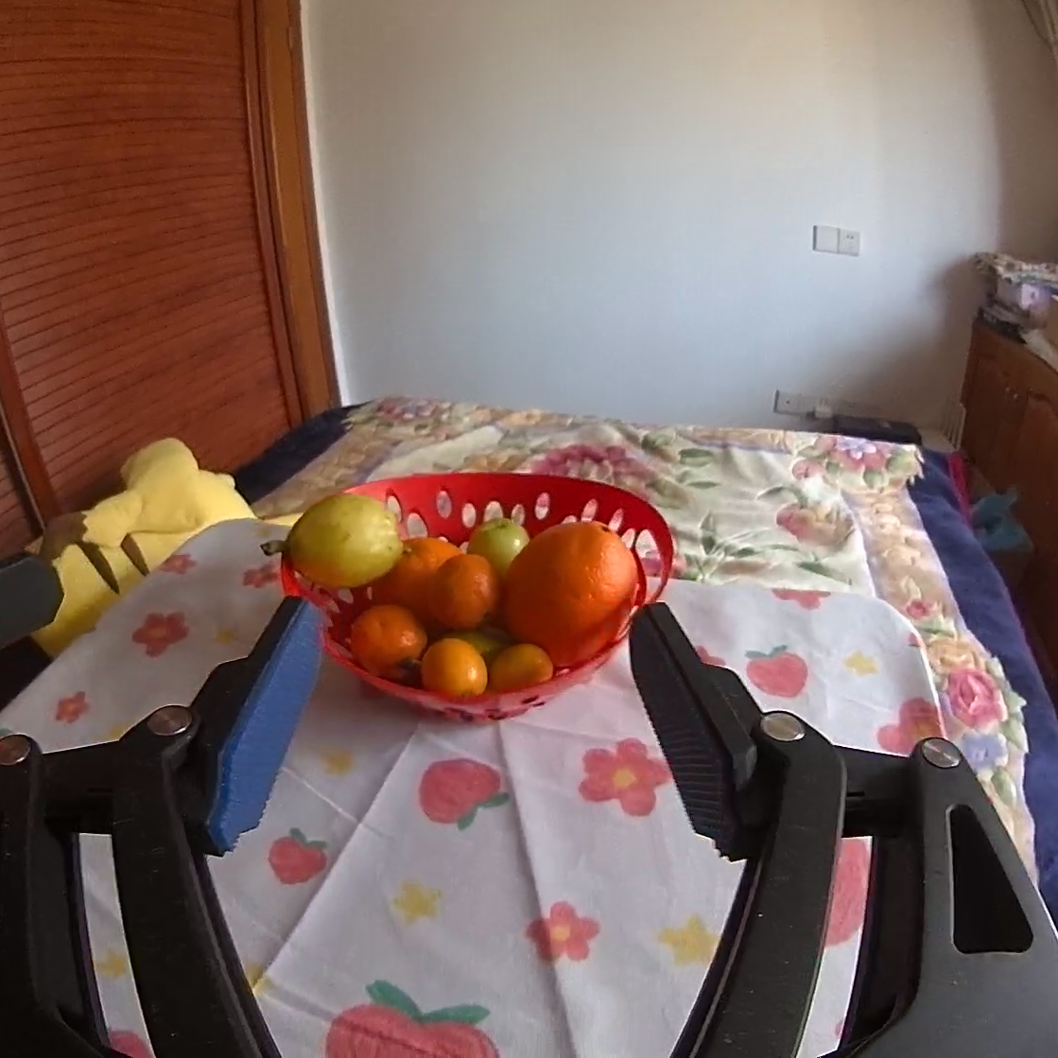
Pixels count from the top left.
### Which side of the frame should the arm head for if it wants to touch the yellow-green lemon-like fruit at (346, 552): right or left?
left

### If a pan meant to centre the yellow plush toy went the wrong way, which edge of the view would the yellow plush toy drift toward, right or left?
left

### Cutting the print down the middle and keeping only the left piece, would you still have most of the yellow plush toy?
yes

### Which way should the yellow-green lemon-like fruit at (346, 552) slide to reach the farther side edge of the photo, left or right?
right

